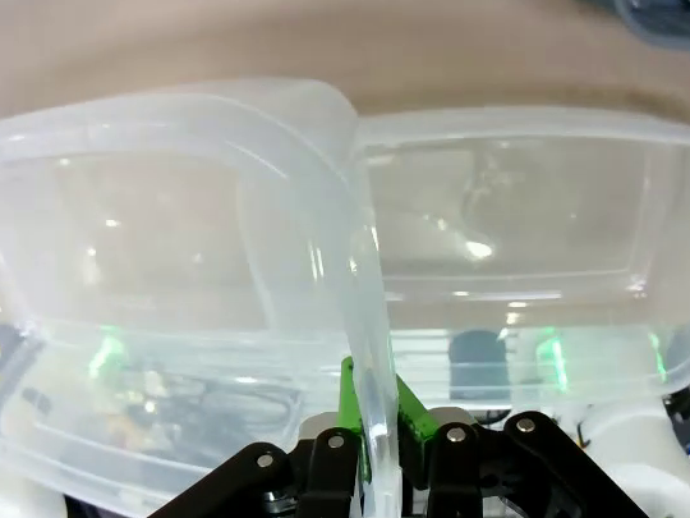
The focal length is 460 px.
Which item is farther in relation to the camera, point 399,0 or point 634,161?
point 634,161

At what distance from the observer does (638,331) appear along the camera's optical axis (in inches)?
14.67

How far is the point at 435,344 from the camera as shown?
42.2cm

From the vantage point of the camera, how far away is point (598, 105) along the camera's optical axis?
0.928 feet

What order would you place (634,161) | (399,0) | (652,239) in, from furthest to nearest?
(652,239) → (634,161) → (399,0)

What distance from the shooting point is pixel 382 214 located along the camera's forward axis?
0.361m

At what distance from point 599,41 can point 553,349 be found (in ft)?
0.881

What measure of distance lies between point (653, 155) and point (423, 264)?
0.684ft

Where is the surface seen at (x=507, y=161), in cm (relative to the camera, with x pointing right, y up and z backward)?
(11.8, 7.2, -32.0)

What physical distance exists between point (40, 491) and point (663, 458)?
2.487 ft

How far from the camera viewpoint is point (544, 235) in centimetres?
34.9

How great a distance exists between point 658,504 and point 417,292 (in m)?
0.325

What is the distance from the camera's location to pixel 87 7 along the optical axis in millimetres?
291

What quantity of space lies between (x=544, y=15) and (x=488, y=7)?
0.038 metres

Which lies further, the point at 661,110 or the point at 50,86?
the point at 50,86

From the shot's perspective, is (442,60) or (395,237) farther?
(395,237)

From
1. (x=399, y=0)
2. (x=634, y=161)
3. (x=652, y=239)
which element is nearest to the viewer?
(x=399, y=0)

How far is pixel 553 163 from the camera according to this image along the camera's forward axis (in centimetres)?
31.4

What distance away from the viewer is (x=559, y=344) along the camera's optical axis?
394 mm

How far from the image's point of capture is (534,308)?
0.391 meters

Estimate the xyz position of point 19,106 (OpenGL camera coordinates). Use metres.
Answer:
(-0.307, 0.147, -0.346)

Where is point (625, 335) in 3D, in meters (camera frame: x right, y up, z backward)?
(0.260, -0.069, -0.373)

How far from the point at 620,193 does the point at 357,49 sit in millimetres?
226
